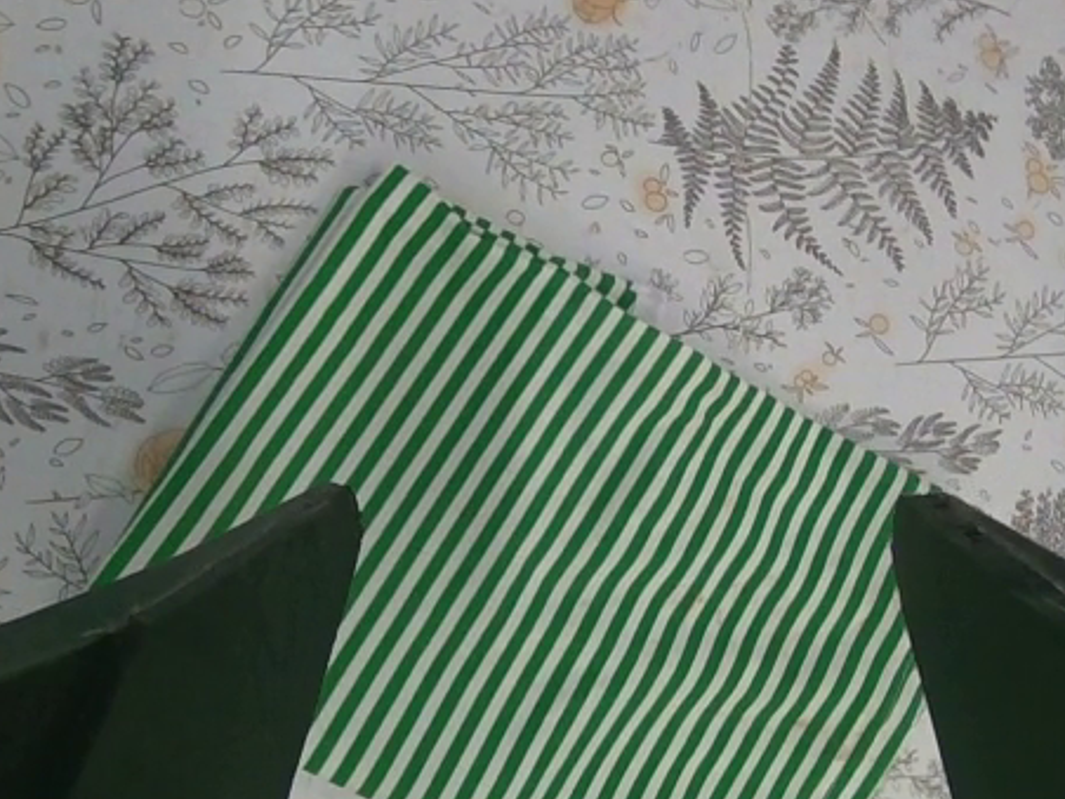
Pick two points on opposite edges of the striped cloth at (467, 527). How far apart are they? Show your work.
Physical size ≈ 27.4 cm
Endpoints: (210, 398), (899, 743)
Size in pixels = √((899 - 210)² + (743 - 398)²) = 771 px
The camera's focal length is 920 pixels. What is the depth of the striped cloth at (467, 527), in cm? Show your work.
Depth = focal length × physical size / size in pixels = 920 × 27.4 / 771 = 32.7 cm
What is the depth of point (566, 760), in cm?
32.1
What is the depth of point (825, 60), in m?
0.389
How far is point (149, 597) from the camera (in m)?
0.093
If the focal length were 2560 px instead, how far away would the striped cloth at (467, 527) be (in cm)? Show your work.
Depth = focal length × physical size / size in pixels = 2560 × 27.4 / 771 = 91.0 cm
